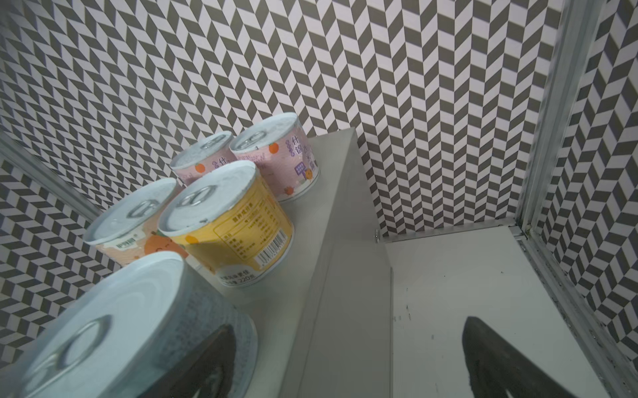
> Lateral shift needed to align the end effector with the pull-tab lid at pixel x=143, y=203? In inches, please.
About 6.6 in to the left, I think.
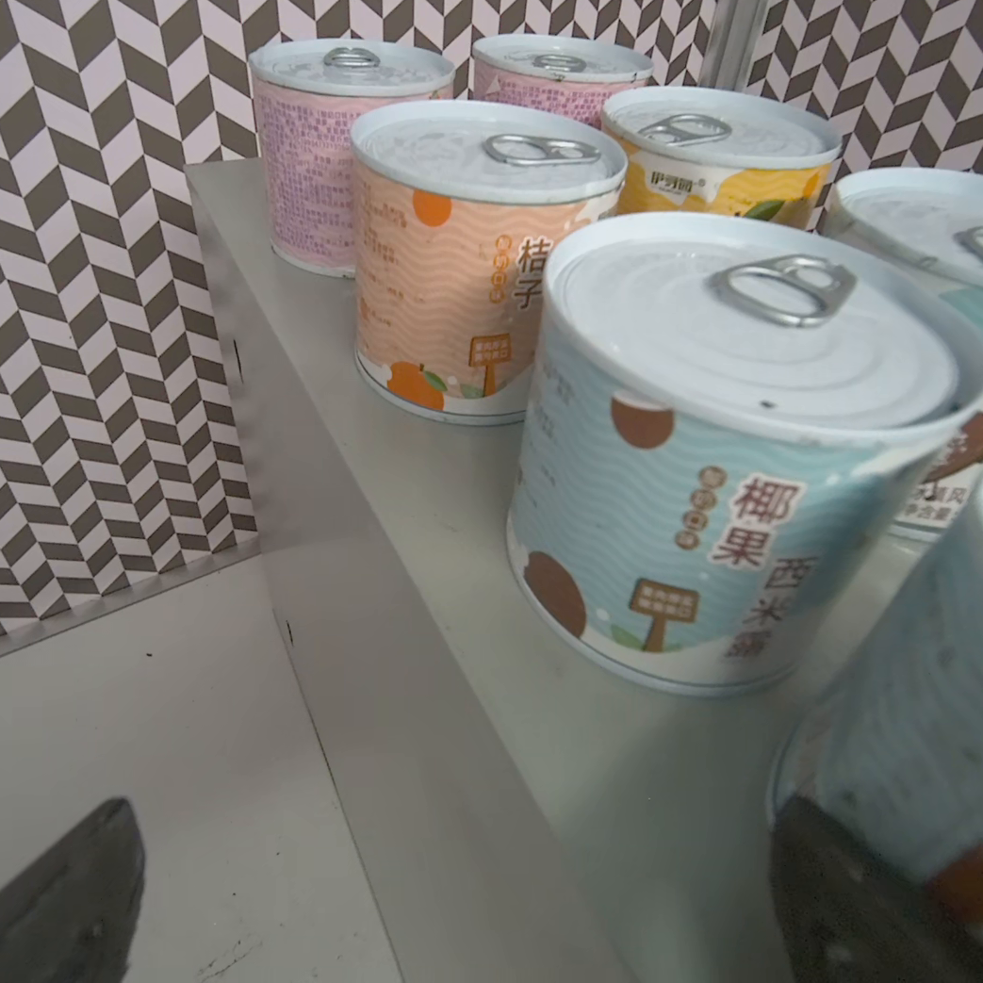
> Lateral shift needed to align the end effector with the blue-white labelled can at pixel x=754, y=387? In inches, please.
About 2.0 in to the right, I think.
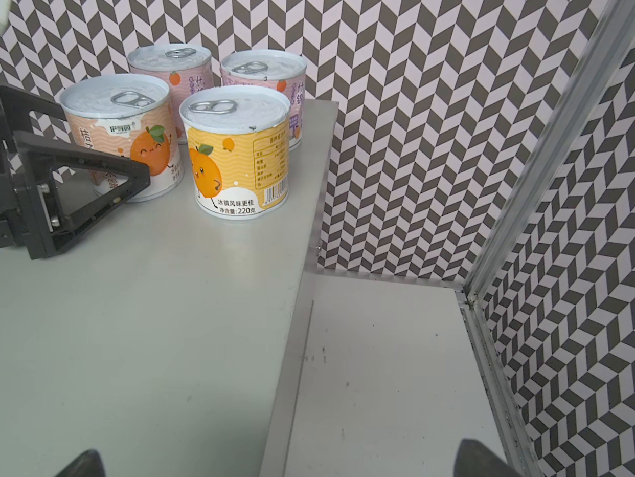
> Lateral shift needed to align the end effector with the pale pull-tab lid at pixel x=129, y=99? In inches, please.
About 3.6 in to the left, I think.
